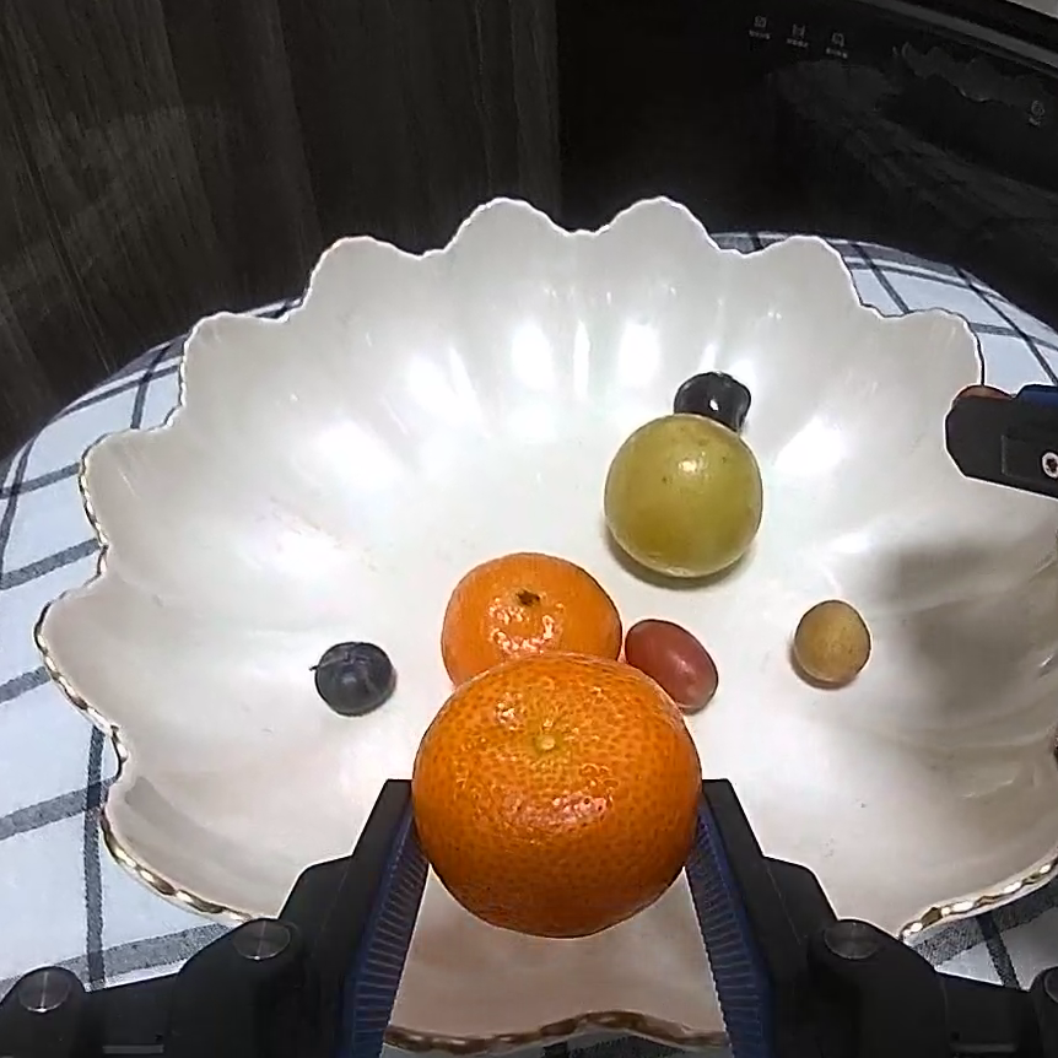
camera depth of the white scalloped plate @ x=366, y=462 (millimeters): 257
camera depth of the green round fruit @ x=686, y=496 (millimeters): 206
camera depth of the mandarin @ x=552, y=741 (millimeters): 101
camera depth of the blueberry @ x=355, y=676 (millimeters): 201
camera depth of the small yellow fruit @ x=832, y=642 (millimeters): 199
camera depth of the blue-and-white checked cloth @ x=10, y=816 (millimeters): 187
